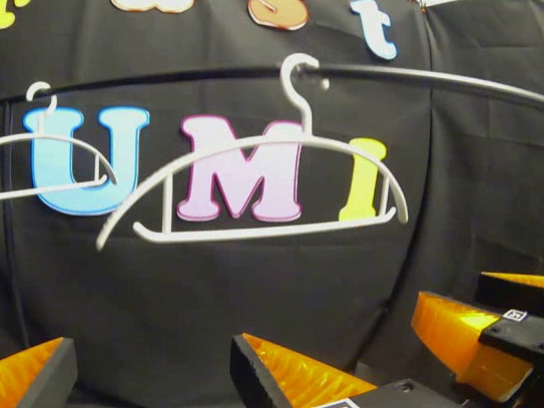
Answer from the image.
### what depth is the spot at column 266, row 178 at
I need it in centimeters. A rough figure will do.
About 78 centimetres.

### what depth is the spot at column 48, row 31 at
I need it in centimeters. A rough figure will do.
About 58 centimetres.

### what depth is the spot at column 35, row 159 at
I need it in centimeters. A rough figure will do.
About 63 centimetres.

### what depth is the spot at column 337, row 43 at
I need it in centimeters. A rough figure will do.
About 84 centimetres.

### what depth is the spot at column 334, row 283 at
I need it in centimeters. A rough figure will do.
About 90 centimetres.

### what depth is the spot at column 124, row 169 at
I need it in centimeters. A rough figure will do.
About 70 centimetres.

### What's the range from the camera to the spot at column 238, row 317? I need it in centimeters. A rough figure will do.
About 82 centimetres.

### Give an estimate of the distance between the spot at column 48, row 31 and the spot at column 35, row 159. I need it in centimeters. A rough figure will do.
About 41 centimetres.

